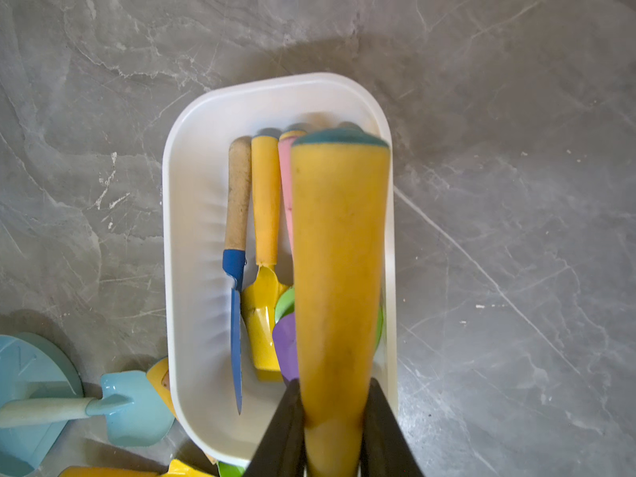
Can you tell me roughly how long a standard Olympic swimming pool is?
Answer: 50 metres
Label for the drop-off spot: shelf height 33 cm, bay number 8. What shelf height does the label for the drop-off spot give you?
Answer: 33 cm
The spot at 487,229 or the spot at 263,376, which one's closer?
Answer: the spot at 487,229
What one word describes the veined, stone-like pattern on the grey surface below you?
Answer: Marble
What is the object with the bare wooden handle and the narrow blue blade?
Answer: A small garden tool
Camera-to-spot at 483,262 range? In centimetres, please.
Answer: 20.7 cm
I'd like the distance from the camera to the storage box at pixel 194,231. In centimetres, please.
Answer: 21.9 cm
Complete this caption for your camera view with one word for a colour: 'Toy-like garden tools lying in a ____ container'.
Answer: White
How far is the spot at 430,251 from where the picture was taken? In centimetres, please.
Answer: 21.6 cm
